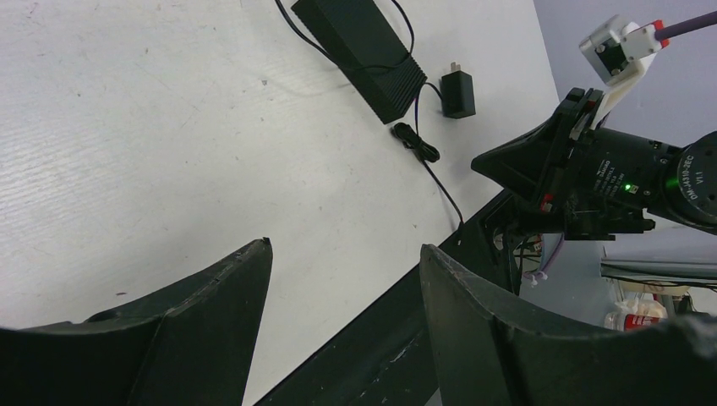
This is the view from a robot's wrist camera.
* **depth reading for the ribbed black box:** 32.3 cm.
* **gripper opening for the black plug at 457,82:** 3.8 cm.
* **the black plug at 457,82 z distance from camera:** 43.0 cm.
